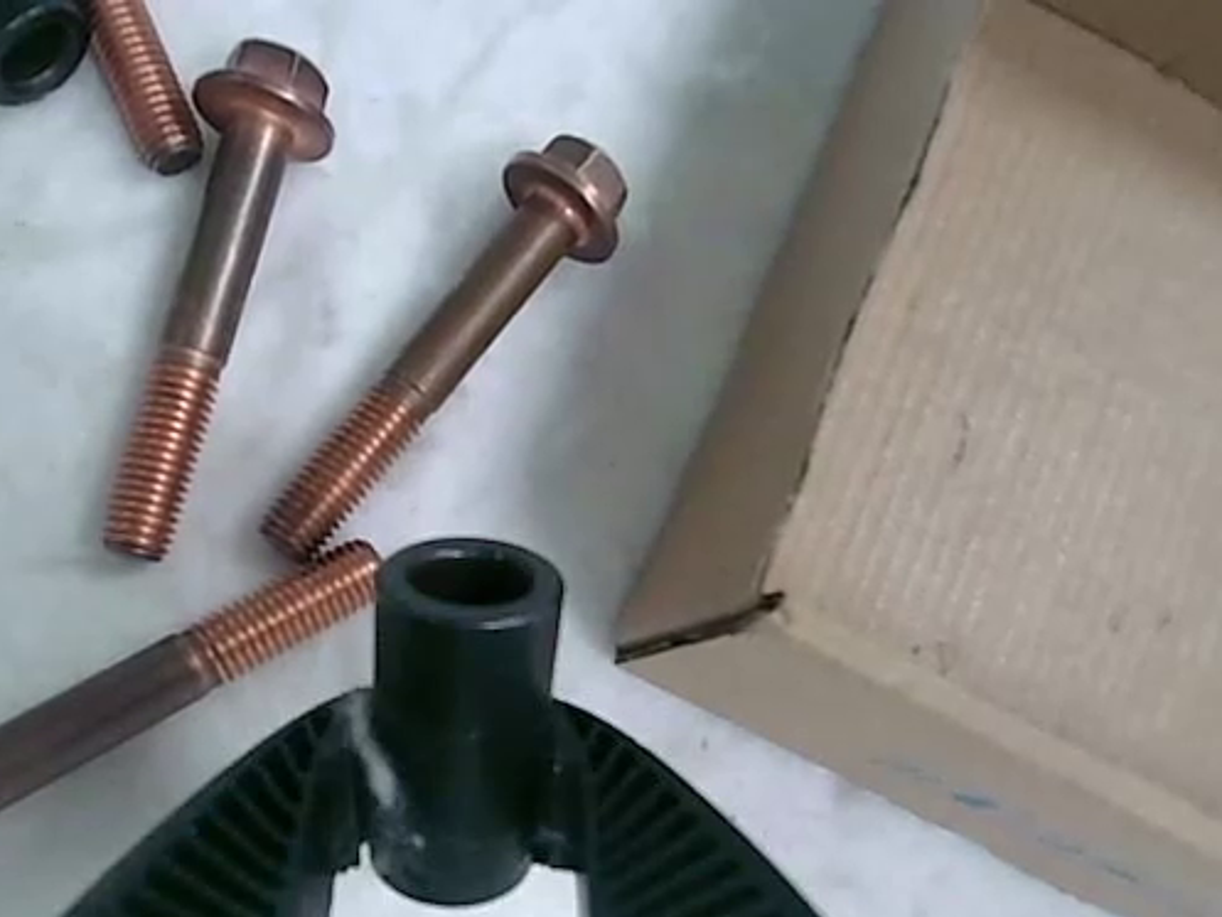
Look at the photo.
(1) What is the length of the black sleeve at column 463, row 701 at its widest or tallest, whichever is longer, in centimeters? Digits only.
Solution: 4
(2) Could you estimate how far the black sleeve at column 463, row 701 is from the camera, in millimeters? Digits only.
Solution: 118
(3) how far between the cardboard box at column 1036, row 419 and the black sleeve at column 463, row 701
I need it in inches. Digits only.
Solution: 6
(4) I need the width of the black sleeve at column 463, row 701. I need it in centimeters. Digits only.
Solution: 2
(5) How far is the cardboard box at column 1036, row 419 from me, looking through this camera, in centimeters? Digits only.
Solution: 22
